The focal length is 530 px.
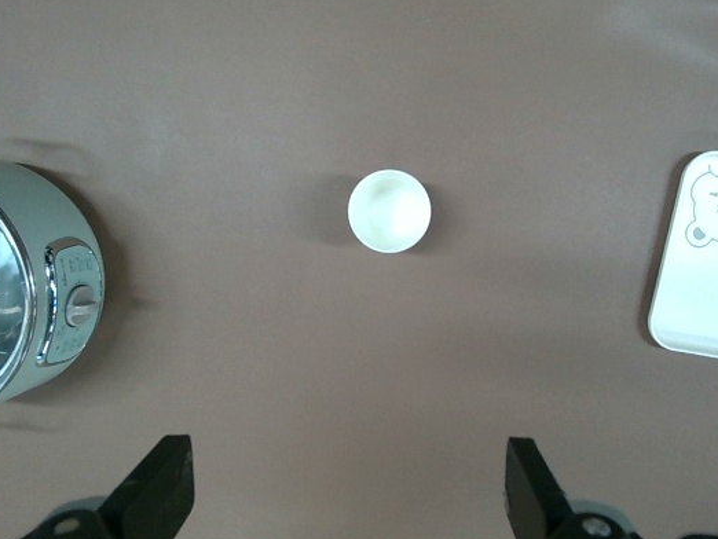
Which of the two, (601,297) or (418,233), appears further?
(601,297)

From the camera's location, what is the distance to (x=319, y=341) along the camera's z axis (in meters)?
0.598

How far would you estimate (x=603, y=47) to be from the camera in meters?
0.551

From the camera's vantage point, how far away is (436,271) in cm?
58.5

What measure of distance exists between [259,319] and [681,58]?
53.7cm

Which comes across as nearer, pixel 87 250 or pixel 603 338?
pixel 87 250

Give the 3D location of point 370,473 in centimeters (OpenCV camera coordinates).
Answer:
(1.4, 23.4, 61.3)

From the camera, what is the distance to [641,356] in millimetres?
586

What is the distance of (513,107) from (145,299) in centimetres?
45.4

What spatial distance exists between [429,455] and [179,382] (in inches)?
11.63

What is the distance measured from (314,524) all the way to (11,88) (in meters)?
0.586

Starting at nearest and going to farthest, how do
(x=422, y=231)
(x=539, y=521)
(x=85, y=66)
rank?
(x=539, y=521)
(x=422, y=231)
(x=85, y=66)

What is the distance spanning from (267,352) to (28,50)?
1.347ft

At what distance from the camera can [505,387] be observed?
0.596 m

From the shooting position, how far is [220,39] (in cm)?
56.5

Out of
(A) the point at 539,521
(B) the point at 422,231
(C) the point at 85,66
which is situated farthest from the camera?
(C) the point at 85,66

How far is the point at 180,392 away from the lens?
61.0 centimetres

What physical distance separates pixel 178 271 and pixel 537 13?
1.561 ft

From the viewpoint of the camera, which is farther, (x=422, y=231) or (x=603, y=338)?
(x=603, y=338)

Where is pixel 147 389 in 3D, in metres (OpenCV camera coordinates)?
(-0.238, 0.136, 0.611)

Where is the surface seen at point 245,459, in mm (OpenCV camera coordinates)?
(-129, 218, 616)

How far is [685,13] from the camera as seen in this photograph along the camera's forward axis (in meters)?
0.543

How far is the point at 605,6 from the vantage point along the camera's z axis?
21.48 inches
